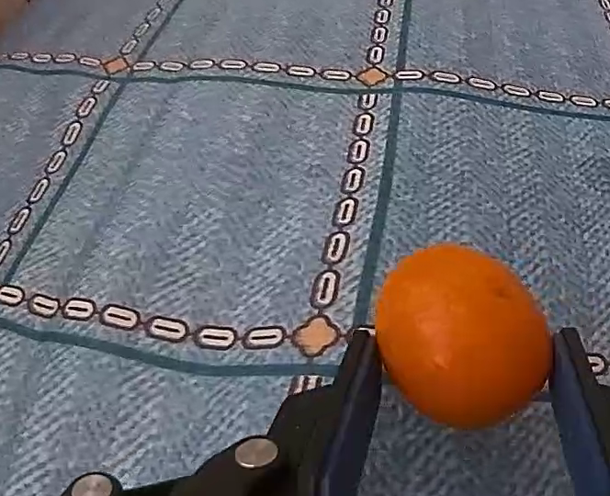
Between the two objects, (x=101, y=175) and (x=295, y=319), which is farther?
(x=101, y=175)

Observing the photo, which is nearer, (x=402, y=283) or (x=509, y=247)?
(x=402, y=283)

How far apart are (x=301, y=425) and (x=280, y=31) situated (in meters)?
0.220

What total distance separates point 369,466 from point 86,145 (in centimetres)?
16.9

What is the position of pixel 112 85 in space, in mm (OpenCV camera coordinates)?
(-94, -72, 248)

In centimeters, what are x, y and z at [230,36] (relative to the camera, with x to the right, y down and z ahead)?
(-4.1, -10.2, 26.5)

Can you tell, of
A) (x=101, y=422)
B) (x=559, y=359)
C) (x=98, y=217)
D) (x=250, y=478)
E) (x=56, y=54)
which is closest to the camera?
(x=250, y=478)

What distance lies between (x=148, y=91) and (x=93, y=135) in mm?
33

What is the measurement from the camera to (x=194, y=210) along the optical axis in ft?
0.641

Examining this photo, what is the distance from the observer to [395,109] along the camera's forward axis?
8.72 inches

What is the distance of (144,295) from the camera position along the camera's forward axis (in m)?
0.175

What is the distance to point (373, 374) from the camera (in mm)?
114

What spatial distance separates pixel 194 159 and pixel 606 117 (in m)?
0.173

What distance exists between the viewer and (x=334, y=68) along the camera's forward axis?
0.244 metres

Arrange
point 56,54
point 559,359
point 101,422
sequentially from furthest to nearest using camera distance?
point 56,54 → point 101,422 → point 559,359

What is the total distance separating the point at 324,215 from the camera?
0.188m

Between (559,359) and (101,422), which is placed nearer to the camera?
(559,359)

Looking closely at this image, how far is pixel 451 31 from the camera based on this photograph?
25.6 cm

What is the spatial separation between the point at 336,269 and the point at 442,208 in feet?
0.143

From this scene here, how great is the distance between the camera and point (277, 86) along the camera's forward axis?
236 mm

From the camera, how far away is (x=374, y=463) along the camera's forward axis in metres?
0.136

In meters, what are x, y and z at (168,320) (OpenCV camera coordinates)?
(-0.042, 0.022, 0.169)

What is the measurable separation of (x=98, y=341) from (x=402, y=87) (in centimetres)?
15.6
